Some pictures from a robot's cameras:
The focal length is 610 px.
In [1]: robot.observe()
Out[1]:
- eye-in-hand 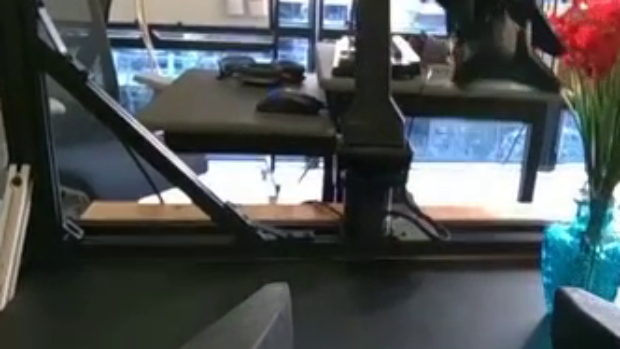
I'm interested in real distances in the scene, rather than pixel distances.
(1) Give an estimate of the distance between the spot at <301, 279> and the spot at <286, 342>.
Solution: 58.3 centimetres
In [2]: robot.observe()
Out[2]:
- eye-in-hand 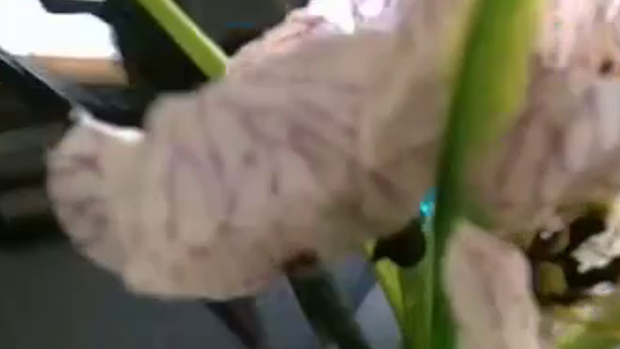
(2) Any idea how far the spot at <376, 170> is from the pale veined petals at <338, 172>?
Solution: ~0.5 centimetres
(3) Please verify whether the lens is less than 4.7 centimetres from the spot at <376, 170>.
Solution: no
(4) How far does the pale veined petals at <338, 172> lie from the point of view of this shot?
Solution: Somewhere near 7.7 centimetres.
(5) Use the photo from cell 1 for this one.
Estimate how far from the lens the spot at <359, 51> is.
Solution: It's about 67.4 centimetres away.
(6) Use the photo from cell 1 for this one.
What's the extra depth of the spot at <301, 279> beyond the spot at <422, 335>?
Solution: Roughly 11.1 centimetres farther from the camera.
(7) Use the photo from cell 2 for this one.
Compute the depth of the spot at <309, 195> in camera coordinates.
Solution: Approximately 7.9 centimetres.
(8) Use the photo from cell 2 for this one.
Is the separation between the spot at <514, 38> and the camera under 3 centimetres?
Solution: no
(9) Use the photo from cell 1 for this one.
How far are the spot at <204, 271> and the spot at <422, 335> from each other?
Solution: About 26.1 centimetres.
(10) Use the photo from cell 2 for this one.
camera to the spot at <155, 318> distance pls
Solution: I'd estimate 43.7 centimetres.
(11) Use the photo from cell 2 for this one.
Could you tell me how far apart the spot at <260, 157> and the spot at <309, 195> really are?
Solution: ~0.8 centimetres
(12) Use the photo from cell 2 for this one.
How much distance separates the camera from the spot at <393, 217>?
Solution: Close to 7.9 centimetres.
